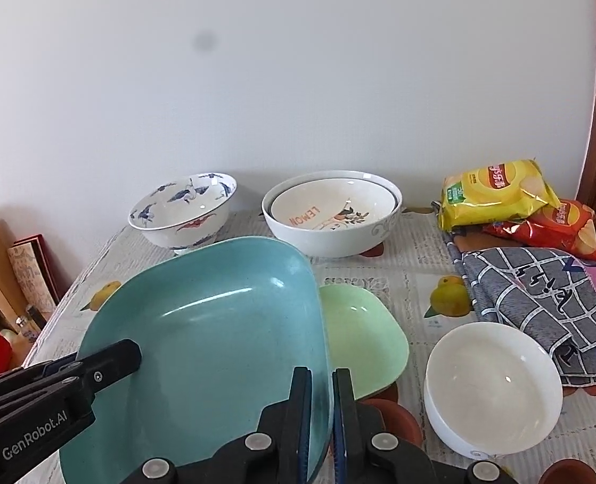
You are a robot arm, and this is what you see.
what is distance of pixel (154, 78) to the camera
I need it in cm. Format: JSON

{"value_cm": 49.9}

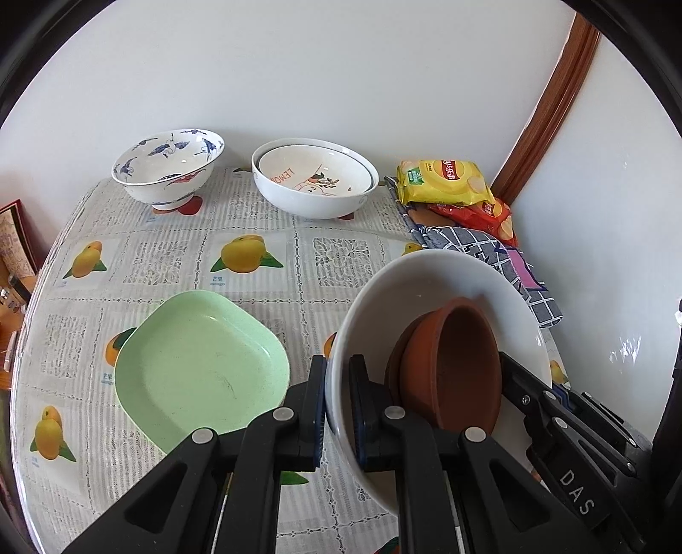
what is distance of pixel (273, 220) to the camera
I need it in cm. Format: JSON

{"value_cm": 36.1}

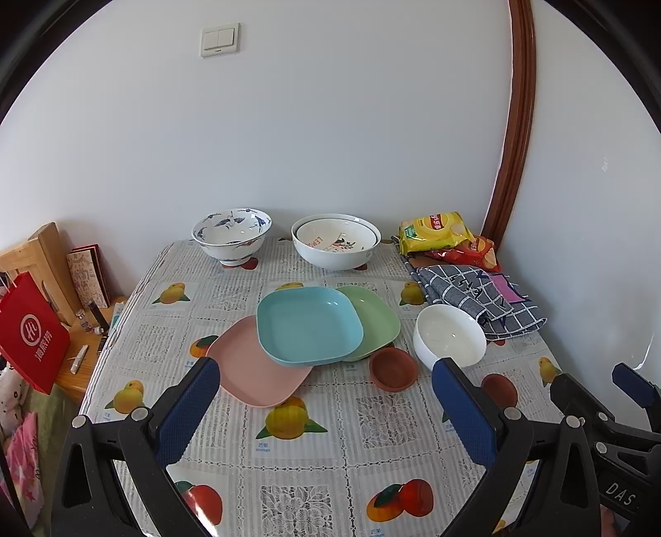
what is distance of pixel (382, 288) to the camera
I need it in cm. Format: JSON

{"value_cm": 50.8}

